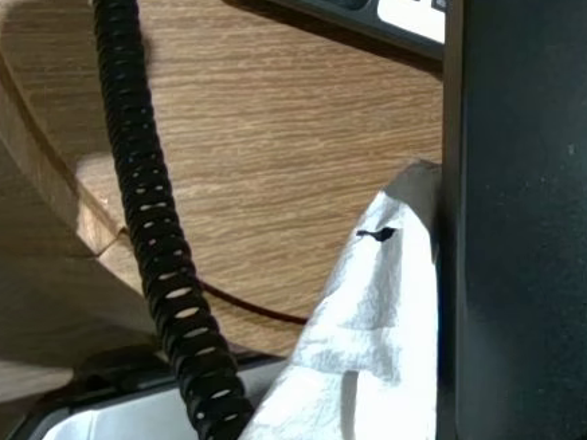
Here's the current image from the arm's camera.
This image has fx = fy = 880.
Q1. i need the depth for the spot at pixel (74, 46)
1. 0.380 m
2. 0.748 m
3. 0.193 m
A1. 1

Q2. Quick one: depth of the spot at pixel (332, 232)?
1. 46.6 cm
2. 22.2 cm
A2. 1

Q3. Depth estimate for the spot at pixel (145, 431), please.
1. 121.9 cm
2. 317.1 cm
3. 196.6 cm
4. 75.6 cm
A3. 4

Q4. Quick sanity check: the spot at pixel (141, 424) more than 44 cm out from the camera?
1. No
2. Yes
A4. 2

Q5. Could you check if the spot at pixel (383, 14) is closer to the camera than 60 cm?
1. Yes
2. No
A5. 1

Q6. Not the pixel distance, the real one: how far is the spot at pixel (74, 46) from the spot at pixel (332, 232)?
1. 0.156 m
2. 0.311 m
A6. 1

